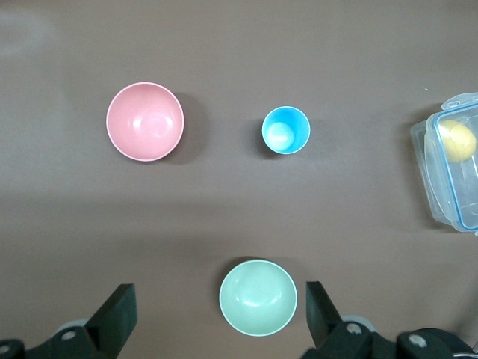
Measured across, the green bowl comes to thirteen centimetres.
